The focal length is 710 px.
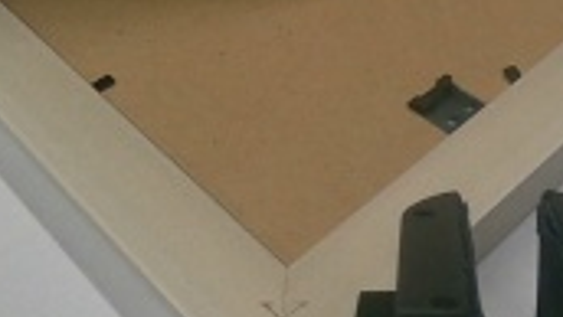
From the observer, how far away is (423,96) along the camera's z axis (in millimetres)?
186

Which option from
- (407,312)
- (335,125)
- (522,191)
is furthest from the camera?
(335,125)

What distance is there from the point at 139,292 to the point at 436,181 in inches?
3.07

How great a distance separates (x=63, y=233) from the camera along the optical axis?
20.0 centimetres

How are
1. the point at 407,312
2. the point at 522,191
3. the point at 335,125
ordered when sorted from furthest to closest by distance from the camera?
the point at 335,125 > the point at 522,191 > the point at 407,312

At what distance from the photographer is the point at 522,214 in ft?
0.552

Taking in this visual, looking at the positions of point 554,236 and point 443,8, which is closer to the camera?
point 554,236

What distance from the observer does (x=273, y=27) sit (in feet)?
0.708

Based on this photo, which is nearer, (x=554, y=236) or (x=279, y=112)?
(x=554, y=236)

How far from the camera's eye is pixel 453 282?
76 mm

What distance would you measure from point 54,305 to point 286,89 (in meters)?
0.079

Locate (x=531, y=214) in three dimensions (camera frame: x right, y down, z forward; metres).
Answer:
(0.063, 0.014, 0.172)

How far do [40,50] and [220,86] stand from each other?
5.4cm

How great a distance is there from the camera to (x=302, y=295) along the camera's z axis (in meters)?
0.151

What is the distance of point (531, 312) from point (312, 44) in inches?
3.88

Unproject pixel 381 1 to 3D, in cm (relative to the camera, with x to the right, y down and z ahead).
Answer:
(3.0, -4.7, 21.4)

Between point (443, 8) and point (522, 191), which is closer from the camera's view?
point (522, 191)

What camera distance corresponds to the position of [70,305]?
185 millimetres

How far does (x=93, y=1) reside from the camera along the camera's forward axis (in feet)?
0.781

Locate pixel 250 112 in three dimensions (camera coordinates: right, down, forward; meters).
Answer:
(-0.007, -0.012, 0.195)

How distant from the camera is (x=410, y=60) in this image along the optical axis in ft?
0.643

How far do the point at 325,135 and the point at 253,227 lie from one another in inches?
1.24

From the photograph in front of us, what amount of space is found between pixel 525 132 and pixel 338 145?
4.7 centimetres
